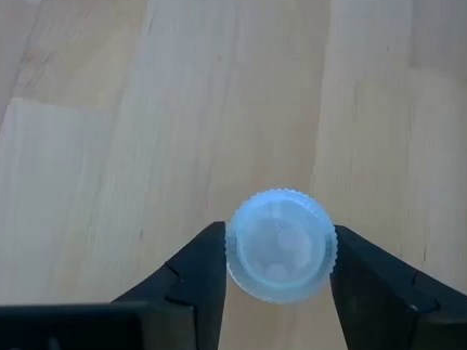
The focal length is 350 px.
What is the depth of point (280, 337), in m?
0.15
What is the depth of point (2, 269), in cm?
14.0
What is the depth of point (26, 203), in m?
0.15
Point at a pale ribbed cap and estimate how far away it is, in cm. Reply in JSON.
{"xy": [281, 247], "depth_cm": 9.8}
